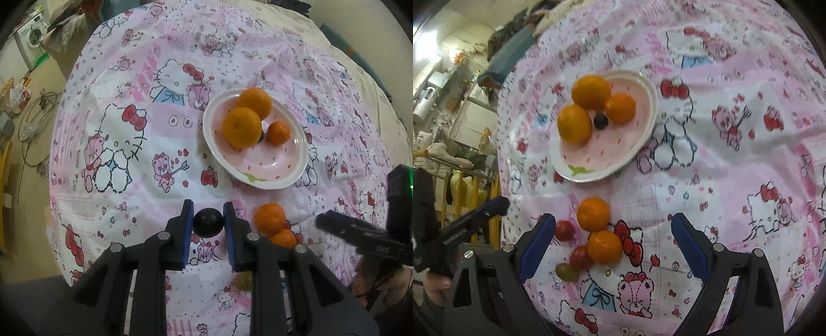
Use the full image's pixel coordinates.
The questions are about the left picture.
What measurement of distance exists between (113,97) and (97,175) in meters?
0.131

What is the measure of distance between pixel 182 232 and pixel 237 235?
0.031m

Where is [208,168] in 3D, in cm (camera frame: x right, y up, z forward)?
(0.1, -0.4, 23.2)

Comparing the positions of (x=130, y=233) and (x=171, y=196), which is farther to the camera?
(x=171, y=196)

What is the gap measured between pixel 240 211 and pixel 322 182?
0.201 metres

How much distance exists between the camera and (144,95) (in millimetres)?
230

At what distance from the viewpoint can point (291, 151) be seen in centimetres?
27.0

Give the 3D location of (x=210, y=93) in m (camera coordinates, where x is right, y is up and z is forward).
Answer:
(0.007, 0.132, 0.269)

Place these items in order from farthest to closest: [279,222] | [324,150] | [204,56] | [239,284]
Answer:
[204,56] → [324,150] → [279,222] → [239,284]

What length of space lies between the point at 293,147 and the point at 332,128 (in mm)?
175

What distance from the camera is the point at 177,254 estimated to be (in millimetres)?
67

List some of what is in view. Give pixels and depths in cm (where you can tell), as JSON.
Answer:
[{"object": "pink plate", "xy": [268, 168], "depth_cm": 25.5}, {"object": "pink Hello Kitty cloth", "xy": [124, 145], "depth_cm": 19.8}, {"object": "dark grape", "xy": [207, 223], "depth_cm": 10.5}, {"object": "small mandarin", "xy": [278, 132], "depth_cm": 25.0}, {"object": "washing machine", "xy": [32, 36]}]

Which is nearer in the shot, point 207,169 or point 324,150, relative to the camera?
point 207,169

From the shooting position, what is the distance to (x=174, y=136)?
8.90 inches

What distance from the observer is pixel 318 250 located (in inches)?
7.83

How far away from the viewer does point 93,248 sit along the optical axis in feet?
0.461

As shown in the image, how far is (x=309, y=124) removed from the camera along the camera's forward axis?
300mm

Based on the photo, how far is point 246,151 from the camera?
25.8cm
